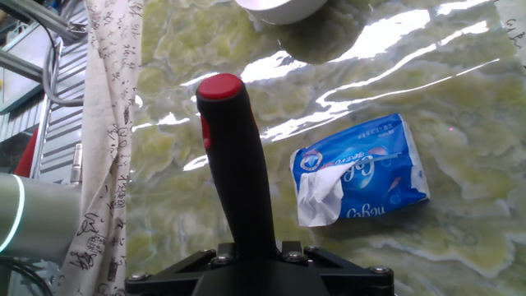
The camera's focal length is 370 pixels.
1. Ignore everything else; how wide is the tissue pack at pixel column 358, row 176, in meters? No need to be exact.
0.14 meters
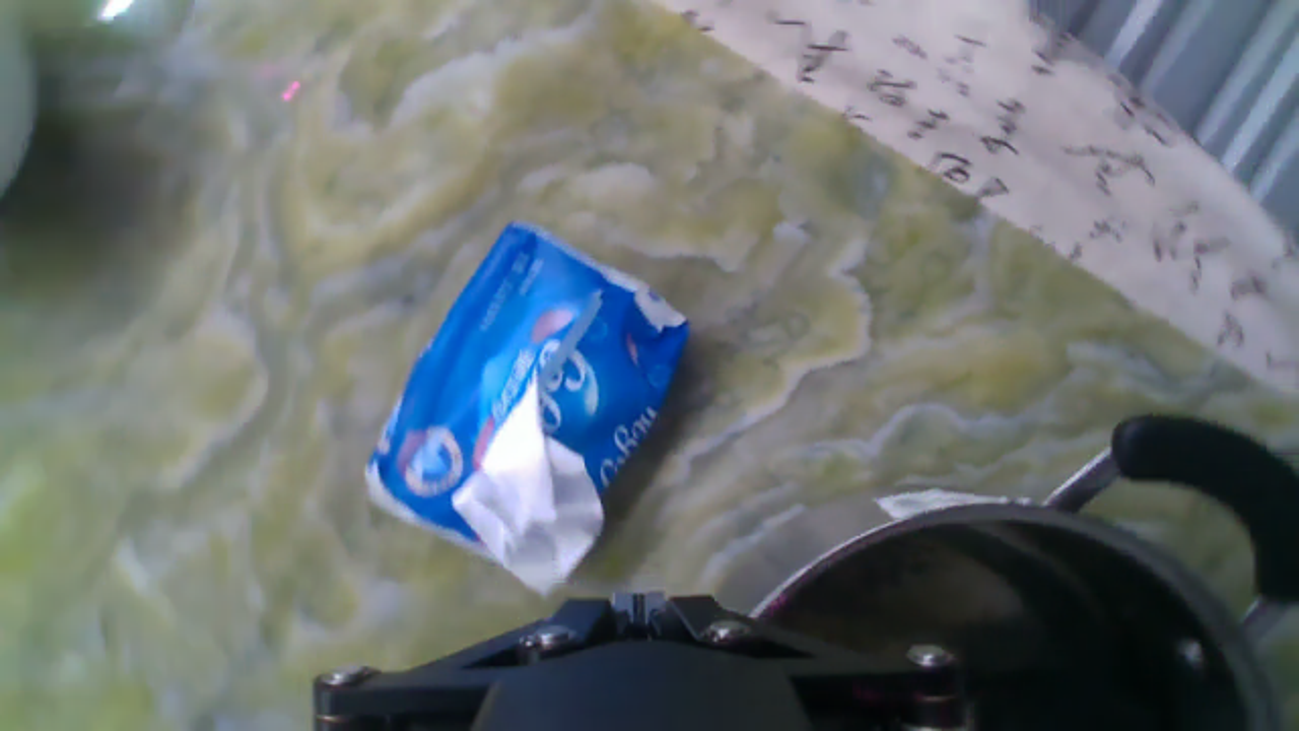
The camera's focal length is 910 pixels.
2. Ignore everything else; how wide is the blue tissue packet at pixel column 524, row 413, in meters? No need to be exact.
0.11 meters
